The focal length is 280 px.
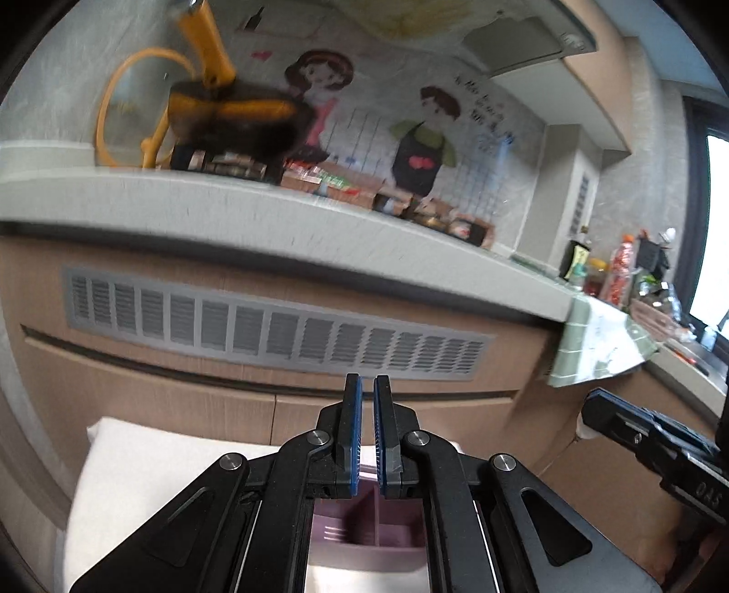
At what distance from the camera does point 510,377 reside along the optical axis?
448 millimetres

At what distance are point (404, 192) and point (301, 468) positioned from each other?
889mm

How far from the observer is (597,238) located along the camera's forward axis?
0.82 metres

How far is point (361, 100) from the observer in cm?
67.7

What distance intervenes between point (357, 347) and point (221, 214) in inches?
8.16

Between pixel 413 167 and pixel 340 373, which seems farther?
pixel 413 167

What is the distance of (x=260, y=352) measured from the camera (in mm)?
295

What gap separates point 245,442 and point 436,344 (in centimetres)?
30.3

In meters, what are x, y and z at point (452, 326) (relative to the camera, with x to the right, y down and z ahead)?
(0.116, 0.024, 0.359)

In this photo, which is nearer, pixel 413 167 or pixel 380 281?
pixel 380 281

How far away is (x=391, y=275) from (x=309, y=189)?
1.946 feet

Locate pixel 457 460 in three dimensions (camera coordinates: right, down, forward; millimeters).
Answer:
(25, 42, 66)

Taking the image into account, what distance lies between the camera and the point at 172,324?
0.25 metres

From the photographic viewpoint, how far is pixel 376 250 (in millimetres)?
260

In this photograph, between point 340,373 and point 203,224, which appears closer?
point 203,224

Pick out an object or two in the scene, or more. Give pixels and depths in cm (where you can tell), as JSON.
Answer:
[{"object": "white table", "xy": [136, 465]}, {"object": "grey vent", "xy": [274, 333], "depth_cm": 29.1}, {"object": "maroon divided utensil holder", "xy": [365, 525], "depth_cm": 21.9}]

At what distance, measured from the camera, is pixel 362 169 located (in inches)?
30.48

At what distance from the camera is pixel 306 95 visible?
0.63 metres
